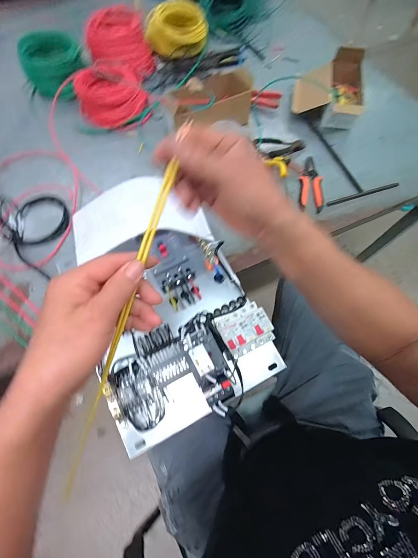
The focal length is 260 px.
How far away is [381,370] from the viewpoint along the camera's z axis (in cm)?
34.2

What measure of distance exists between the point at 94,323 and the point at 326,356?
457mm

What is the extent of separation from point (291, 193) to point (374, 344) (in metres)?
0.427

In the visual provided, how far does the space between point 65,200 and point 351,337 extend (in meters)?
0.665

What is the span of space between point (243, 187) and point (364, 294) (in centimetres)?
19.4

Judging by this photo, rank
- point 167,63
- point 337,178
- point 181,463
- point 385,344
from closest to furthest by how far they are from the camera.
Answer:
point 385,344 < point 181,463 < point 337,178 < point 167,63

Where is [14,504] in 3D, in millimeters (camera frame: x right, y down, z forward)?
(-142, 164, 188)

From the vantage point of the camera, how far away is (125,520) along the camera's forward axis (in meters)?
0.865

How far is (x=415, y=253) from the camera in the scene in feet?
4.073

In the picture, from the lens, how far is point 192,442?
0.485 meters

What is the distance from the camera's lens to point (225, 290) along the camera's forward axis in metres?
0.536

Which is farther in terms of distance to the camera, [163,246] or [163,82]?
[163,82]

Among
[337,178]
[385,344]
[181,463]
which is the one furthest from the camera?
[337,178]

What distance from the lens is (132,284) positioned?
24.4cm

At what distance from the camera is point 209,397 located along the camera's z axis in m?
0.383

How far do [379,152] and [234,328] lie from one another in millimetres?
765

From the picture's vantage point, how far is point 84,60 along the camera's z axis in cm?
79.1

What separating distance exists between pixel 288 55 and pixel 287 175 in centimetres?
54.3

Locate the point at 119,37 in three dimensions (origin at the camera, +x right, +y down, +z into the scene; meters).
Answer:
(-0.275, -0.741, 0.792)

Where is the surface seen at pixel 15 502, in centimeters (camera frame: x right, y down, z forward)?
(-14.2, 16.4, 18.9)

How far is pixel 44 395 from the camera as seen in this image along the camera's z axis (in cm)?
18.9

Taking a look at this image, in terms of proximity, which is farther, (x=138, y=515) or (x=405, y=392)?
(x=138, y=515)
